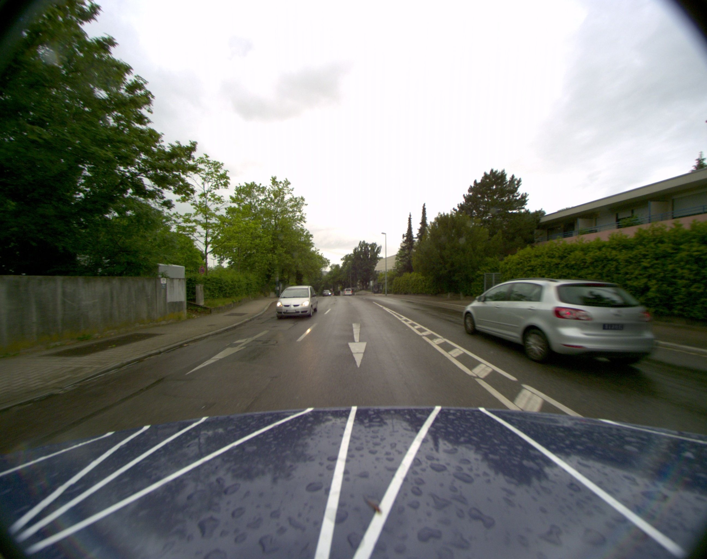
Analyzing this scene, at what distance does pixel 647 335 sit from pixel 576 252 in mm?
10026

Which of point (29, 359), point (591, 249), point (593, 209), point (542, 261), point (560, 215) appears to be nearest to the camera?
point (29, 359)

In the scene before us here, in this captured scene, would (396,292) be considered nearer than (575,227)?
No

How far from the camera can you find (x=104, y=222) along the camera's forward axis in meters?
9.17

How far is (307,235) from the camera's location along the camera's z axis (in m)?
36.0

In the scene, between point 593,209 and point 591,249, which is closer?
point 591,249

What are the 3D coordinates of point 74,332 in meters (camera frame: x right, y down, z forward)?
(-7.46, 1.33, 6.61)

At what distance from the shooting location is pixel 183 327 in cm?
972

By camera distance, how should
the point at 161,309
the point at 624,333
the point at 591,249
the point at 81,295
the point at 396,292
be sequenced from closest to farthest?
the point at 624,333 < the point at 81,295 < the point at 161,309 < the point at 591,249 < the point at 396,292

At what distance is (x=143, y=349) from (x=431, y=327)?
28.4 ft

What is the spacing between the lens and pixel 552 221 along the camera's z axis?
23963mm

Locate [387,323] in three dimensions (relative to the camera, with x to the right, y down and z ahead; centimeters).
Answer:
(132, 165, 994)

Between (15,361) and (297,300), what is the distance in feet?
26.5

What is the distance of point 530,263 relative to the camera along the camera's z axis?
44.5ft

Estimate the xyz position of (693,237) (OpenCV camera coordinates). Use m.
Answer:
(9.78, -1.28, 7.16)

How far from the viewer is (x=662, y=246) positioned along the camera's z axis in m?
8.14

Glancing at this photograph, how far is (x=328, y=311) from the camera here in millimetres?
14764

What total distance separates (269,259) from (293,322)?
67.4ft

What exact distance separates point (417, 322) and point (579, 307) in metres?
6.46

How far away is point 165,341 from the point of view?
7.49 metres

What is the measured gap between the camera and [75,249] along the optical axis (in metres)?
10.3

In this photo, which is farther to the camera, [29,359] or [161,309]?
[161,309]

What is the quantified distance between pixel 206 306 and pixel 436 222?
17636 millimetres
